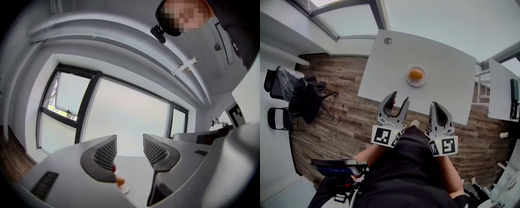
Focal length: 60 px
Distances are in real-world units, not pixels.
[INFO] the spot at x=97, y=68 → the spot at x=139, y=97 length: 837mm.
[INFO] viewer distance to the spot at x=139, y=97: 1134mm.
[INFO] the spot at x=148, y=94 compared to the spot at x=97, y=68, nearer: The spot at x=97, y=68.
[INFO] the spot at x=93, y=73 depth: 848mm.
